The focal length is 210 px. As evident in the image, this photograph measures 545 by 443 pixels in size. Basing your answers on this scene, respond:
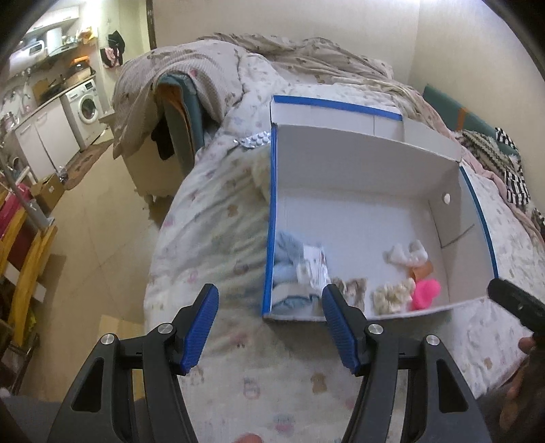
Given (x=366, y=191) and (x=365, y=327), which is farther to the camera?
(x=366, y=191)

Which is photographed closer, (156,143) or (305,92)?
(156,143)

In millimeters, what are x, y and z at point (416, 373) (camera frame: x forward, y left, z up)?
(51, -56, -54)

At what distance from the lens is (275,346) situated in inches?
9.08

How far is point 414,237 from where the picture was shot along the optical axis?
310mm

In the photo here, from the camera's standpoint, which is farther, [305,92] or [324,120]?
[305,92]

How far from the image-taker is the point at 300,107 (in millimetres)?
423

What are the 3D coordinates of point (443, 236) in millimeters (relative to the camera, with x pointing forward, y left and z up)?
(299, -328, -8)

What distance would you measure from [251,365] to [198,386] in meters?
0.073

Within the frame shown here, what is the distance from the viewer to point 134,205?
1.034 metres

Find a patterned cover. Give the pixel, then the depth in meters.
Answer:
(221,222), 0.343 meters

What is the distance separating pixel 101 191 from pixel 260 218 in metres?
1.470

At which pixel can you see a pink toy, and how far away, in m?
(426, 293), 0.242 m

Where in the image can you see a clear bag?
(290, 269)

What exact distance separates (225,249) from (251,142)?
1.075 ft

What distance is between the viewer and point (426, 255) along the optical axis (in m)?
0.264

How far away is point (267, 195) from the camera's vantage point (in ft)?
1.215

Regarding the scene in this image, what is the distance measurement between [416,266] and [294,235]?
207 mm

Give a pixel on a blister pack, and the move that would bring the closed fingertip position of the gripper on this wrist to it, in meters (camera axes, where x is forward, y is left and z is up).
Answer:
(255, 140), offset (0.389, 0.038, 0.278)

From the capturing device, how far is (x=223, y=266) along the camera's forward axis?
295mm

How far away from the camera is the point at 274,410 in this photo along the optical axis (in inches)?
7.04
